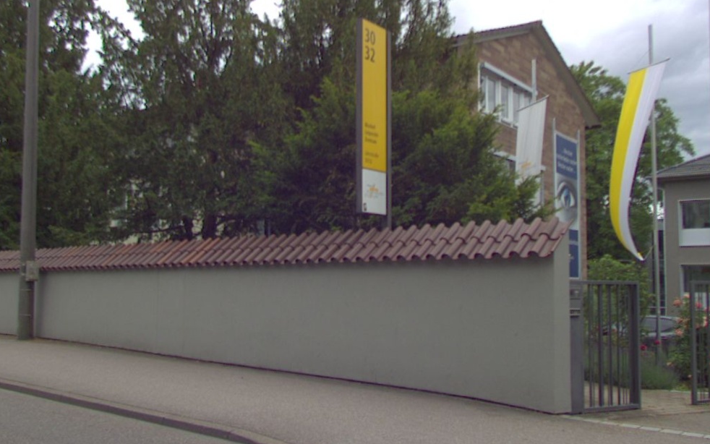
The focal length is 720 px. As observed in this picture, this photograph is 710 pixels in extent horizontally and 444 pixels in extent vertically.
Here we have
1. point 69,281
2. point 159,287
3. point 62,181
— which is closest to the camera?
point 159,287

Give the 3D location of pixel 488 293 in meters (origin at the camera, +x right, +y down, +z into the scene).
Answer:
(1.55, 0.81, 8.53)

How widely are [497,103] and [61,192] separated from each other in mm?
14294

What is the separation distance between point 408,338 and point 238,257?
11.1 ft

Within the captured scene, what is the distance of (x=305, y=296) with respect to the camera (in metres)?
10.3

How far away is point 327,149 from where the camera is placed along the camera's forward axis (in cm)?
1156

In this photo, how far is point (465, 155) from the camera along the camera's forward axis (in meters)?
10.7

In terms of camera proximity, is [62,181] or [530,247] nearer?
[530,247]

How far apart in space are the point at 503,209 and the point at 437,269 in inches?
57.6

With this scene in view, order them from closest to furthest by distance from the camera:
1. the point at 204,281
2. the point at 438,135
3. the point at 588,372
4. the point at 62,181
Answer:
the point at 588,372
the point at 438,135
the point at 204,281
the point at 62,181

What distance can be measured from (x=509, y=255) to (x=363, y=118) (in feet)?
12.7

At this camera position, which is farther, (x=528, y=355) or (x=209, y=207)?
(x=209, y=207)

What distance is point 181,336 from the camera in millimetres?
11831

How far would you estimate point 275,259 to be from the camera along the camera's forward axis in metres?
10.6

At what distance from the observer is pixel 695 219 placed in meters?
46.7

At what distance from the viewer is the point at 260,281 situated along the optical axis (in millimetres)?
10813

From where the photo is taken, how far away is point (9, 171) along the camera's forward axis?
792 inches

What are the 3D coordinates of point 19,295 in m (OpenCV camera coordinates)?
(-7.48, 1.59, 15.51)

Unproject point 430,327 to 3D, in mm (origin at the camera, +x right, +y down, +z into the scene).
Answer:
(925, 1279, 8989)

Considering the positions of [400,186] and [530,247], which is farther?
[400,186]

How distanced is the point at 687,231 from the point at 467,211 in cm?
3621

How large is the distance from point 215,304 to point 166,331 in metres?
1.30

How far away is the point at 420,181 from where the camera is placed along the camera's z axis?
10.7m
